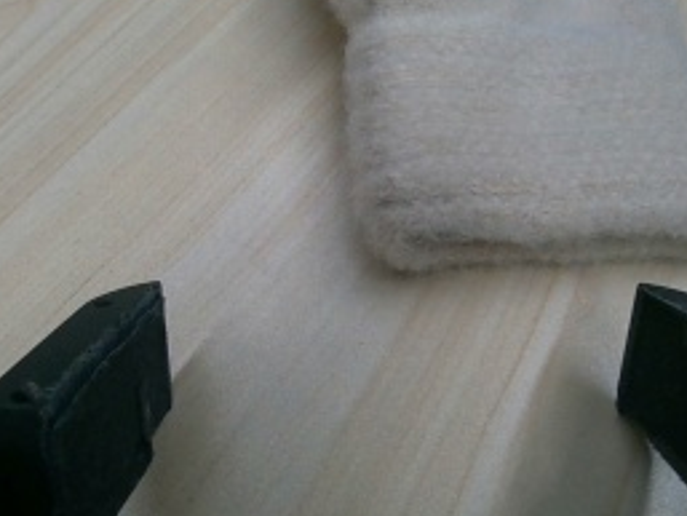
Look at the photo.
* **point (220, 461) depth:** 9.8 centimeters
* **point (143, 78) depth:** 14.3 centimeters
* **point (453, 434) depth:** 10.0 centimeters
* **point (76, 41) depth:** 15.0 centimeters
* **point (38, 386) depth:** 6.0 centimeters
* **point (552, 86) depth:** 11.3 centimeters
* **depth reading for point (295, 116):** 13.7 centimeters
* **point-to-point distance point (295, 116)–point (220, 461):** 7.9 centimeters
